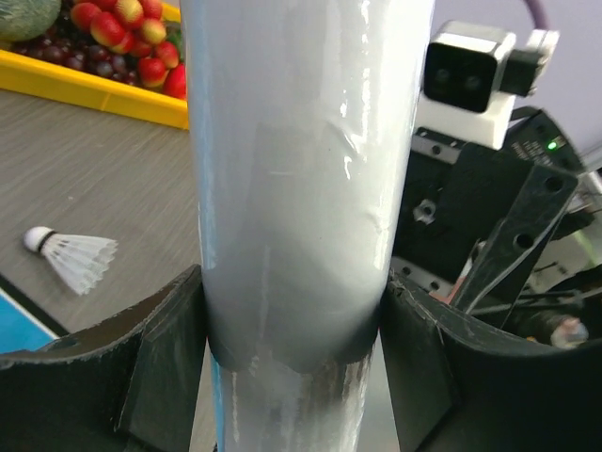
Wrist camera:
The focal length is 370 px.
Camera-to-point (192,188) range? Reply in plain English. 56.2 cm, roughly.
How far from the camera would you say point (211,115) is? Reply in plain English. Around 8.6 cm.
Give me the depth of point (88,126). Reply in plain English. It's roughly 49.2 cm from the lens.
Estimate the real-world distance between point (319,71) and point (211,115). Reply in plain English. Roughly 2.8 cm in a straight line.
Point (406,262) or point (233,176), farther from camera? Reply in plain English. I'd go with point (406,262).
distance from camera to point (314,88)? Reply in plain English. The camera is 7.6 cm from point (314,88).
